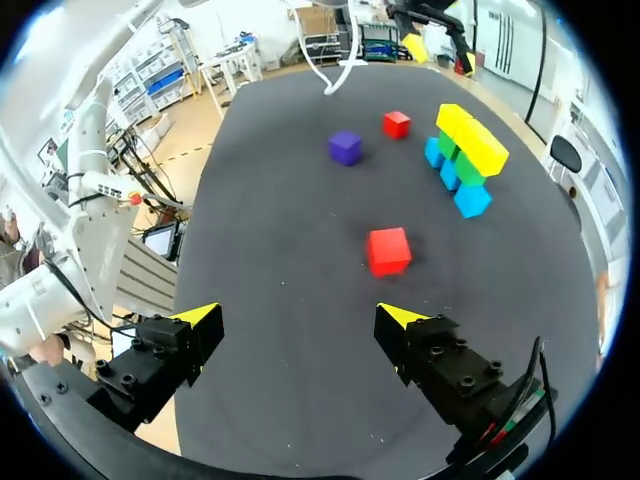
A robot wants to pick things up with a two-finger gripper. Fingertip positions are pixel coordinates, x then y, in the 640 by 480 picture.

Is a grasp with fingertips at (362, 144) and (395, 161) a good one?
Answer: No

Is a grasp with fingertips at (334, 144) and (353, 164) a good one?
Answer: Yes

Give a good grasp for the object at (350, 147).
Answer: [[325, 165], [363, 141]]

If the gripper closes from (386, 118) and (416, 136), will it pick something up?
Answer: Yes

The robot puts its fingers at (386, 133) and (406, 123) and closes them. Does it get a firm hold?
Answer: Yes

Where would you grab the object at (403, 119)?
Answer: [[376, 133], [414, 125]]

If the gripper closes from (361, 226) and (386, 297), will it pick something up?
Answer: Yes

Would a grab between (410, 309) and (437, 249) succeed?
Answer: No

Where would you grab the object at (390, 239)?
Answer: [[357, 260], [412, 254]]

